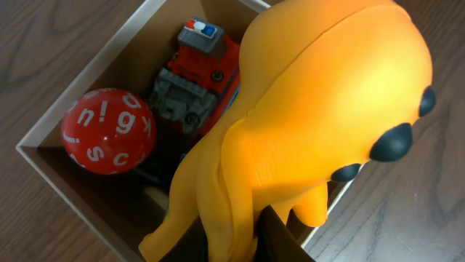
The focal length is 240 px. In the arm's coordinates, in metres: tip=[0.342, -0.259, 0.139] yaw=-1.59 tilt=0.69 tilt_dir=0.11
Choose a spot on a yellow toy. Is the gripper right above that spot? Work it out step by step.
Yellow toy: pixel (330, 104)
Spot straight below the gripper: (231, 215)
Error right in the picture ≈ 0.034 m
Error up in the picture ≈ 0.038 m
Picture right, in the arm's axes = (cos(yaw), sin(yaw)) = (cos(-1.59), sin(-1.59)) = (-0.019, -1.000)
Picture up, in the arm's axes = (-sin(yaw), cos(yaw)) = (1.000, -0.019)
Move = error right × picture right + error up × picture up = 0.034 × (-0.019, -1.000) + 0.038 × (1.000, -0.019) = (0.037, -0.035) m
Target = tip + move = (0.342, -0.259) + (0.037, -0.035) = (0.379, -0.294) m
Distance to move = √(0.037² + (-0.035)²) = 0.051 m
Lined up (within 0.02 m)? 0.051 ≥ 0.02, so no
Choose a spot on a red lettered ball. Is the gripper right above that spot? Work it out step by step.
Red lettered ball: pixel (109, 134)
Spot straight below the gripper: (231, 215)
Error right in the picture ≈ -0.085 m
Error up in the picture ≈ 0.043 m
Picture right, in the arm's axes = (cos(yaw), sin(yaw)) = (cos(-1.59), sin(-1.59)) = (-0.019, -1.000)
Picture up, in the arm's axes = (-sin(yaw), cos(yaw)) = (1.000, -0.019)
Move = error right × picture right + error up × picture up = -0.085 × (-0.019, -1.000) + 0.043 × (1.000, -0.019) = (0.045, 0.084) m
Target = tip + move = (0.342, -0.259) + (0.045, 0.084) = (0.387, -0.175) m
Distance to move = √(0.045² + 0.084²) = 0.095 m
Lined up (within 0.02 m)? 0.095 ≥ 0.02, so no
